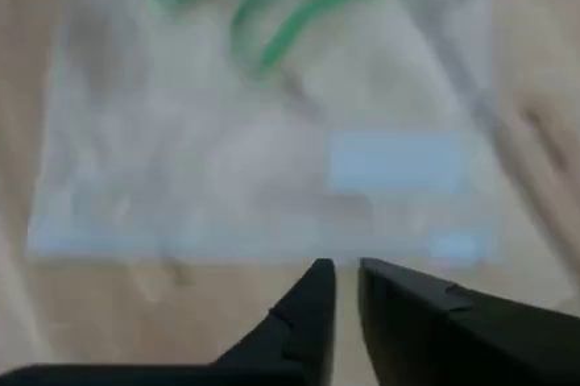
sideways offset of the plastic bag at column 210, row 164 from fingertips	left by 4 centimeters
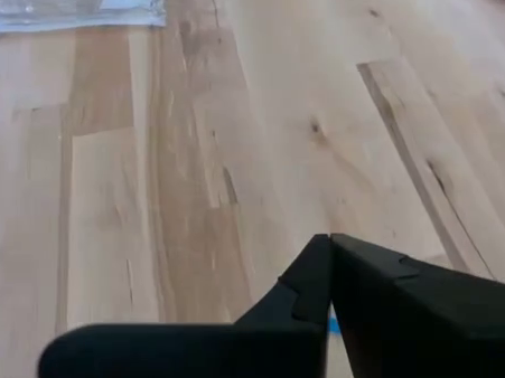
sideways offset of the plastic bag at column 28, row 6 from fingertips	left by 25 centimeters
